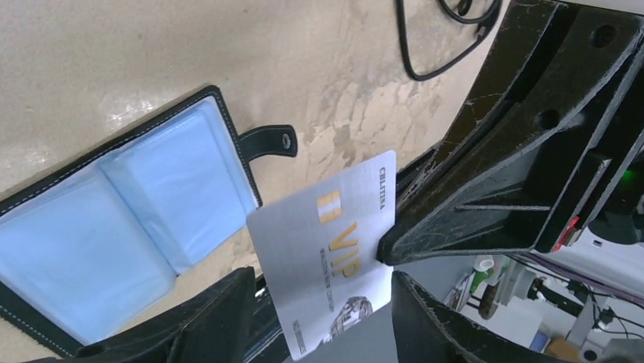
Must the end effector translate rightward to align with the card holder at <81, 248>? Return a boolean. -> false
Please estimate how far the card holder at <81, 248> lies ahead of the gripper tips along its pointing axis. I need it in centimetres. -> approximately 3.9 centimetres
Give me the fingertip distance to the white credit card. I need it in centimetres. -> approximately 3.0 centimetres
